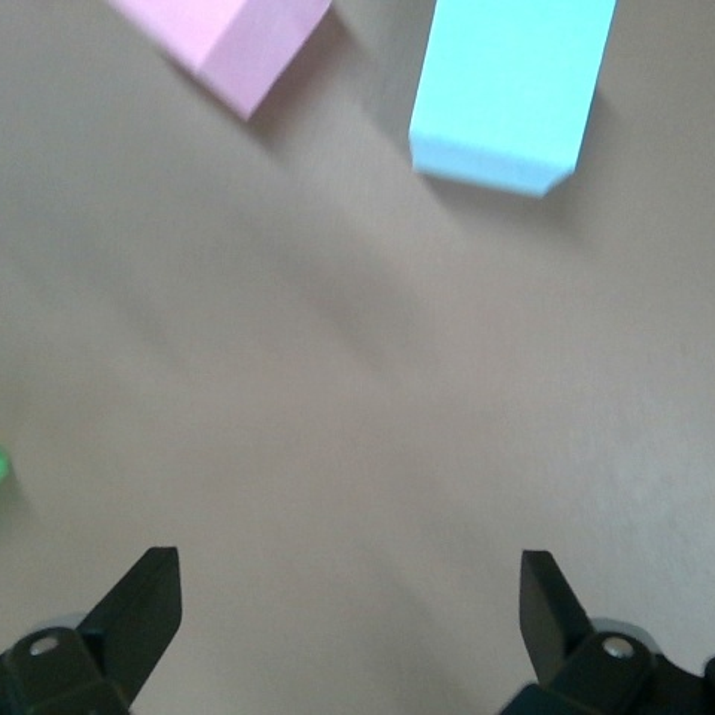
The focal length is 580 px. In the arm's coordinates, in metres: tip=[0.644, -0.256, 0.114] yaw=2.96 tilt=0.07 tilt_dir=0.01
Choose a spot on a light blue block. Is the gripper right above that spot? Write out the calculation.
Light blue block: pixel (511, 66)
Spot straight below the gripper: (382, 467)
Error right in the image ≈ 0.053 m
Error up in the image ≈ 0.159 m
Image right, in the arm's axes = (cos(yaw), sin(yaw)) = (cos(2.96), sin(2.96)) = (-0.984, 0.181)
Image up, in the arm's axes = (-sin(yaw), cos(yaw)) = (-0.181, -0.984)
Move = error right · image right + error up · image up = 0.053 · (-0.984, 0.181) + 0.159 · (-0.181, -0.984) = (-0.081, -0.147) m
New position = tip + move = (0.644, -0.256) + (-0.081, -0.147) = (0.563, -0.403) m
Distance to move = √((-0.081)² + (-0.147)²) = 0.168 m
Lined up (within 0.02 m)? 0.168 ≥ 0.02, so no
